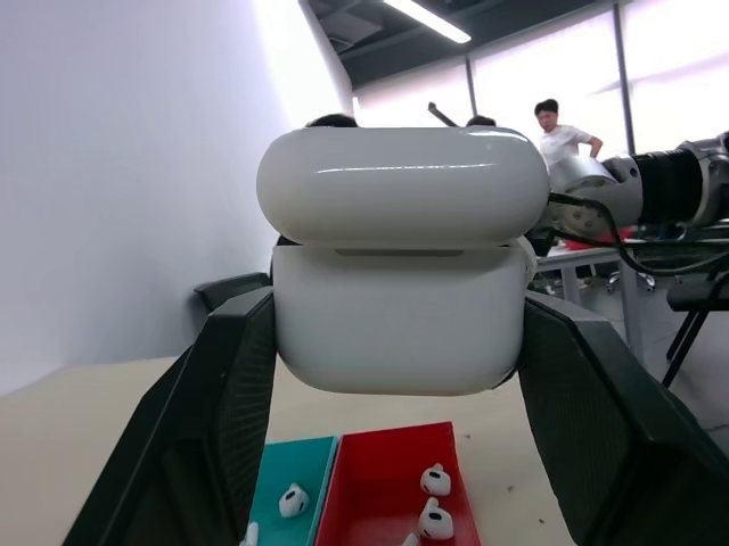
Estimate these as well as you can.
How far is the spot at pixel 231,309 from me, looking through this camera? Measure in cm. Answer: 8.4
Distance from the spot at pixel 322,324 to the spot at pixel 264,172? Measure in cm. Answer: 3.0
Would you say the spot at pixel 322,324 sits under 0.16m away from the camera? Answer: yes
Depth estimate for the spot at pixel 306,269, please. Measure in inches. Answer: 3.4
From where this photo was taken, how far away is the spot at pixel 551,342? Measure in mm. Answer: 80
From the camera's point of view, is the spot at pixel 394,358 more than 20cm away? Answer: no
